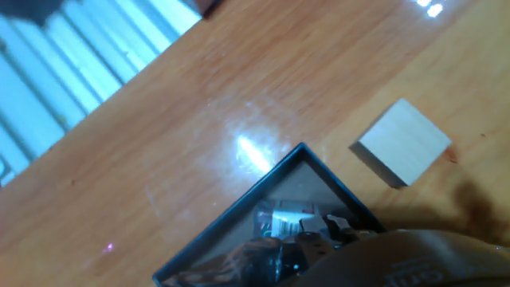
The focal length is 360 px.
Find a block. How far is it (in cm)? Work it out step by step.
Position in the image: (401, 144)
Opposite edges: (375, 120), (426, 169)
Span in pixels = √((426 - 375)² + (169 - 120)²) = 71 px
Physical span ≈ 5.2 cm
Distance from the camera = focal length × physical span / span in pixels = 360 × 5.2 / 71 = 26.4 cm
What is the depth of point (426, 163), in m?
0.274
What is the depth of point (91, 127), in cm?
34.8
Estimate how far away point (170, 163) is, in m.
0.339
